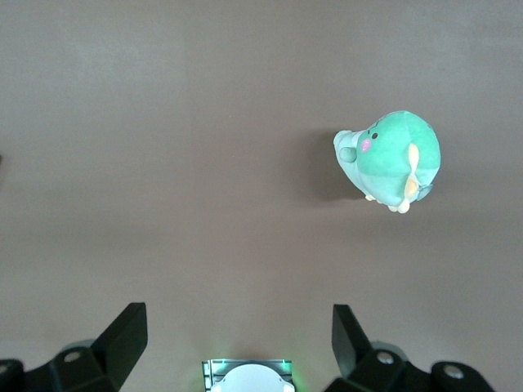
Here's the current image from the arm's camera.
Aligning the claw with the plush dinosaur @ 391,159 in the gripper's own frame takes 17 cm to the right and 8 cm up.
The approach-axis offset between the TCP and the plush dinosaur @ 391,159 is 24 cm.
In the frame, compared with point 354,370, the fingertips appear higher.
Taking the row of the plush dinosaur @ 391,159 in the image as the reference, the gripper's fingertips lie below it.
